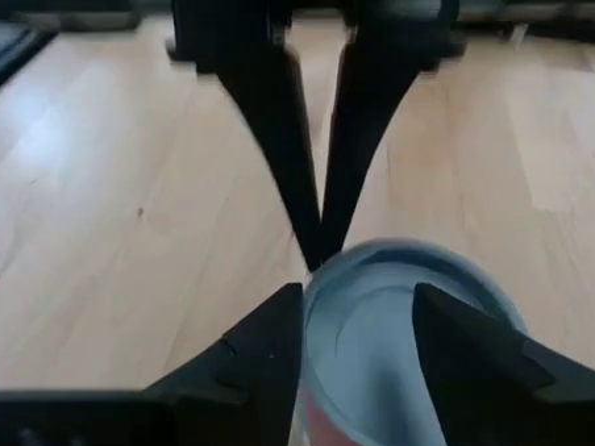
**Question:** What is the separation between the fingertips and the can at (x=371, y=433) in cm? No need to be exact. Just the number.
**Answer:** 3

